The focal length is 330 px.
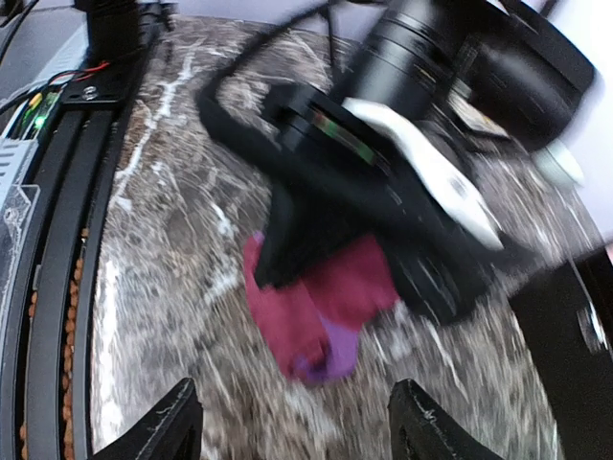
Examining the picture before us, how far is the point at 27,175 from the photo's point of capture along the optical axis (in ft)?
0.638

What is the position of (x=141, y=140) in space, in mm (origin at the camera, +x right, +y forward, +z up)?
(-130, 246, 75)

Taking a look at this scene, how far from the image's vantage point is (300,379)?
17.3cm

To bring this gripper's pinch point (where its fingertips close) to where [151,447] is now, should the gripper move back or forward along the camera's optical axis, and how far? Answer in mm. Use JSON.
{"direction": "back", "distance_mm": 35}

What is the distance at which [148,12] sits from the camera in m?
0.393

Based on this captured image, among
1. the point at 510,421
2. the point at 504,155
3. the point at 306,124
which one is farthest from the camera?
the point at 504,155

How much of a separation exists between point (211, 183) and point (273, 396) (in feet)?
0.512

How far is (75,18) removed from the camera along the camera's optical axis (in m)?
0.341

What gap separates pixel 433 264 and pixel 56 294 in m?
0.202

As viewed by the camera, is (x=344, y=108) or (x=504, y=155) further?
(x=504, y=155)

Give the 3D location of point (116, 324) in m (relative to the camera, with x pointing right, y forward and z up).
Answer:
(-0.105, 0.165, -0.054)

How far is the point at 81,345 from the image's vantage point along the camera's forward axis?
151 millimetres

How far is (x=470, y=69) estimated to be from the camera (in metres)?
0.143

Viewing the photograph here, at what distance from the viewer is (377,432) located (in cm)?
16.9

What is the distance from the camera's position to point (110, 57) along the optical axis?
273mm

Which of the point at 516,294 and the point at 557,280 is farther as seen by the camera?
the point at 516,294

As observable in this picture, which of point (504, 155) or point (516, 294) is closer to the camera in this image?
point (516, 294)

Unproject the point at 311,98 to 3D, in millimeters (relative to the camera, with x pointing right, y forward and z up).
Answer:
(6, 123, 52)

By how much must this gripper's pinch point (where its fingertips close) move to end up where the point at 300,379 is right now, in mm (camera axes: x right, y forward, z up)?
(1, 81, -33)

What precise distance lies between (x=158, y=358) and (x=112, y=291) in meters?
0.050

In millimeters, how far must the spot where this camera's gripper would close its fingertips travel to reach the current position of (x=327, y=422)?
95

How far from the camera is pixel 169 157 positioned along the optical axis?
24.4 cm

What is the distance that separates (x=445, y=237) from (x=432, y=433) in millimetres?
49

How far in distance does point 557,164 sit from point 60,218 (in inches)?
21.62

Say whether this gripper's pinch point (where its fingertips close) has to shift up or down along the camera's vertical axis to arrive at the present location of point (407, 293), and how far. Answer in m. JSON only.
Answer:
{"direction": "up", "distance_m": 0.035}

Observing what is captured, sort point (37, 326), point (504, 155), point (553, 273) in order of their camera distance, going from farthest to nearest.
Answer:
point (504, 155) → point (553, 273) → point (37, 326)

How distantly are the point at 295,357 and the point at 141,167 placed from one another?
18.0cm
